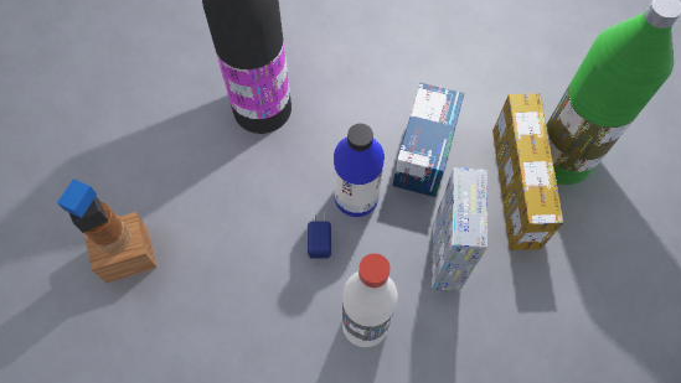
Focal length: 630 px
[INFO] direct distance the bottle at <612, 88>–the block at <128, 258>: 0.61 metres
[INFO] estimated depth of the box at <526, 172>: 0.80 metres
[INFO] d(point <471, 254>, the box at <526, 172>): 0.16 metres
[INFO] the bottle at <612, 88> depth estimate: 0.70 metres
